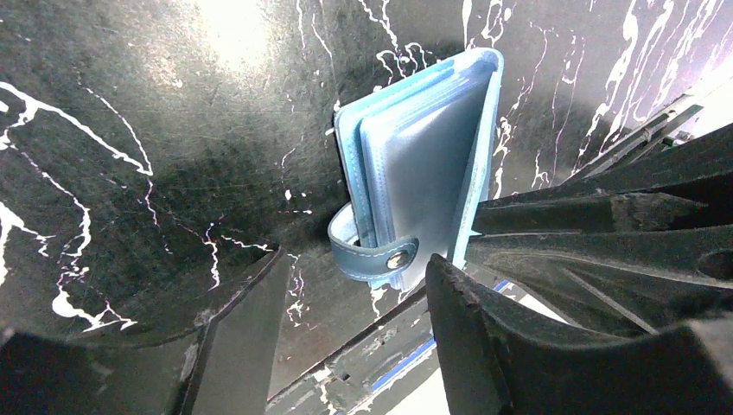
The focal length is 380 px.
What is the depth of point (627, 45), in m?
0.238
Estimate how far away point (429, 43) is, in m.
0.141
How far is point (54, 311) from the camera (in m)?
0.107
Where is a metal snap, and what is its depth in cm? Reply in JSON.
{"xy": [398, 258], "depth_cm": 14.7}
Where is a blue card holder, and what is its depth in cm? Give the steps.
Pixel: (416, 129)
Endpoints: (341, 157), (487, 174)
Apparent size = sqrt((487 - 341)**2 + (174 - 157)**2) = 147 px
True size ~ 5.7 cm
Distance from the camera = focal length * true size / apparent size = 380 * 5.7 / 147 = 14.7 cm
